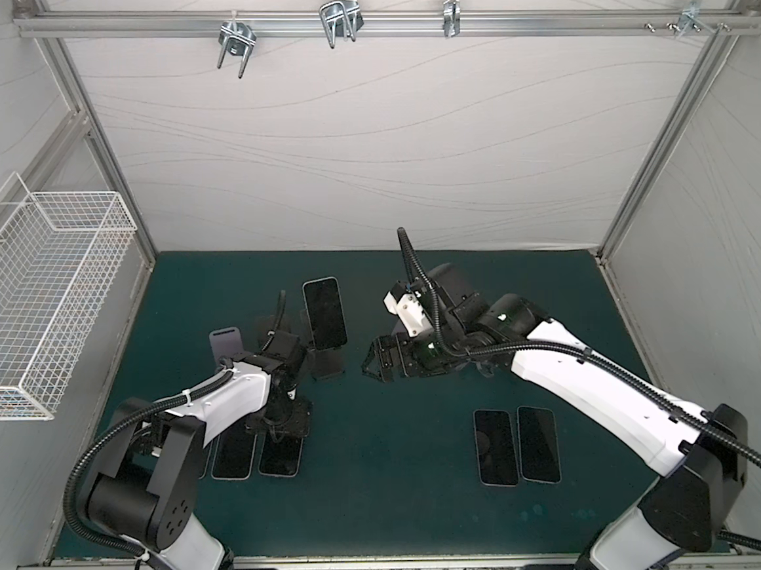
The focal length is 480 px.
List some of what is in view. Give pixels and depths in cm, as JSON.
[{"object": "purple round stand", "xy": [225, 342], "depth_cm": 94.7}, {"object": "black folding phone stand", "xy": [271, 325], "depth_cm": 95.7}, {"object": "black back-left phone", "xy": [324, 300], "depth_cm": 95.0}, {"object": "purple front-right phone", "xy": [494, 430], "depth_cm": 92.2}, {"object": "aluminium cross rail", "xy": [50, 23], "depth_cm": 81.0}, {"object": "black back-left stand", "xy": [324, 363], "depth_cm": 102.2}]
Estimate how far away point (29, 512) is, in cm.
80.4
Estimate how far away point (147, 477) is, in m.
0.48
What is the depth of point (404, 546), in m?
0.80
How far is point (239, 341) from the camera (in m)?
0.95
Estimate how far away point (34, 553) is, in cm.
82.7
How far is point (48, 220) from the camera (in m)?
0.81
